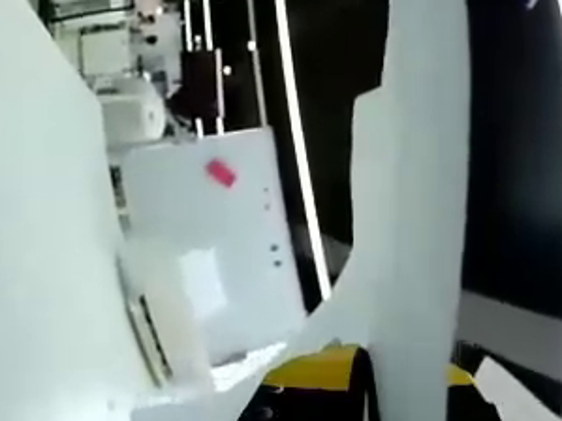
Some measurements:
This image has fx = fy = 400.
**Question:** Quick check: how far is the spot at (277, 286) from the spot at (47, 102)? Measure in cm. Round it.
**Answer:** Around 126 centimeters.

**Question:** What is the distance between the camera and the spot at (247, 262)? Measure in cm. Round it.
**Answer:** Depth: 153 centimeters.

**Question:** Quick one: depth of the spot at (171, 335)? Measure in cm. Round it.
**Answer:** Around 94 centimeters.

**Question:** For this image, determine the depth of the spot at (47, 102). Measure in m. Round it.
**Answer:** Roughly 0.44 meters from the viewpoint.

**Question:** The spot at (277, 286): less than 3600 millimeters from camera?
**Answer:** yes

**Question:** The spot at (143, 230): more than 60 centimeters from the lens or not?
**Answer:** yes

